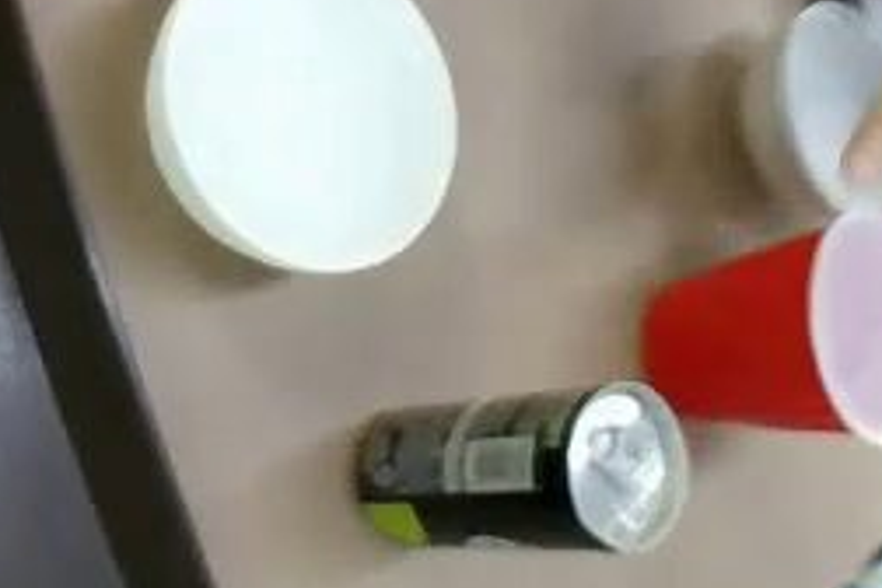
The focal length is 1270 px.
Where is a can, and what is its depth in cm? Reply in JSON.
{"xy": [558, 467], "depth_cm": 38.3}
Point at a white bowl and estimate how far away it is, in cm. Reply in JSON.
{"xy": [302, 89], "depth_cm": 43.9}
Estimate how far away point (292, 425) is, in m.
0.468
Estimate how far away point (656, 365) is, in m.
0.578
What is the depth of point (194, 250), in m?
0.449
